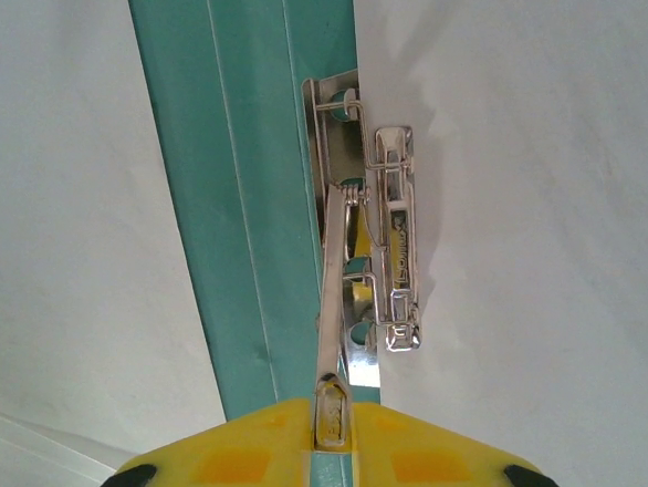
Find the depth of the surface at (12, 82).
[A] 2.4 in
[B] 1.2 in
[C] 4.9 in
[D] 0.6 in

C

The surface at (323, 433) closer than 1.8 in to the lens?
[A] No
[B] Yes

A

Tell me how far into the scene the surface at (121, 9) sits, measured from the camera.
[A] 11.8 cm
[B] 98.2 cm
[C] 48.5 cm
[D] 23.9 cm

A

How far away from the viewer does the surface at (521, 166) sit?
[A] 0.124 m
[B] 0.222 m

A

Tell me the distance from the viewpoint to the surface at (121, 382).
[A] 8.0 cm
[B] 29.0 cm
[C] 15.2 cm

C

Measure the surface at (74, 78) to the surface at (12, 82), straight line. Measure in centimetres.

1.8 cm

